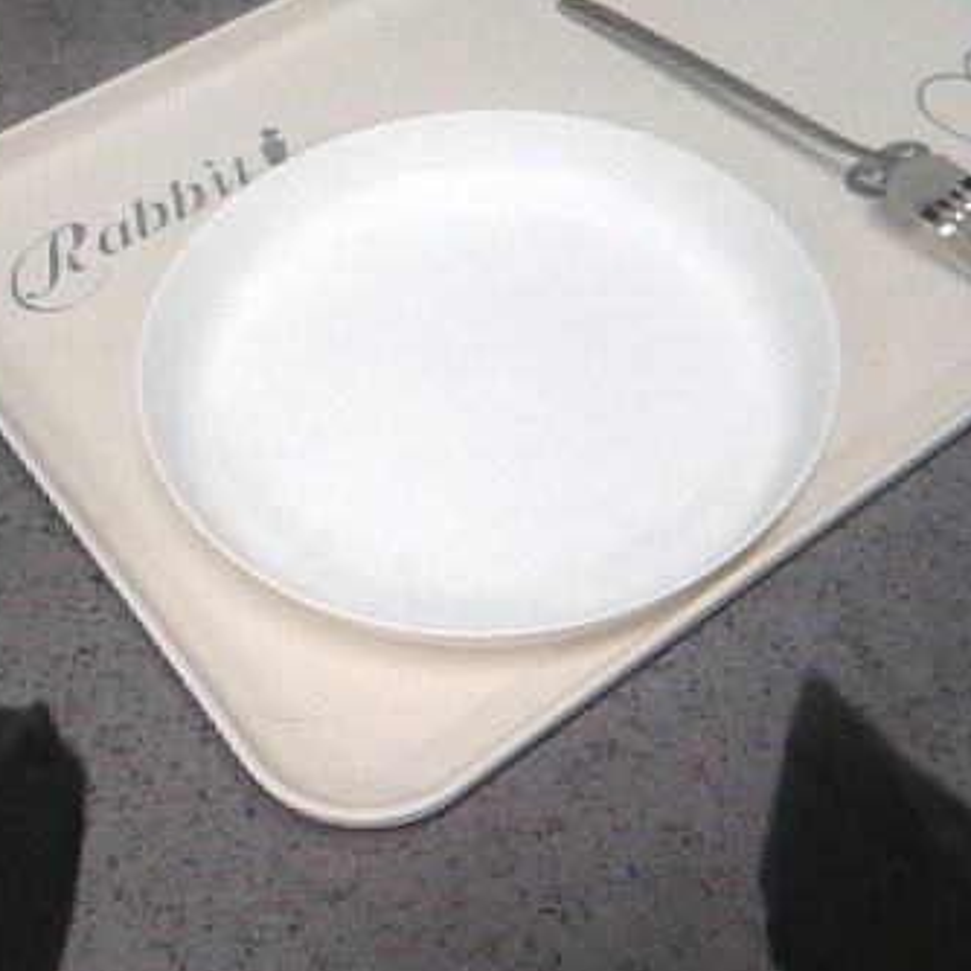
Quick check: width of the round white plate in cm?

18.1 centimeters

Not the pixel distance, the real one: how far is the steel fork at 923,187 from the round white plate at 489,370 in cm?

14.3 centimeters

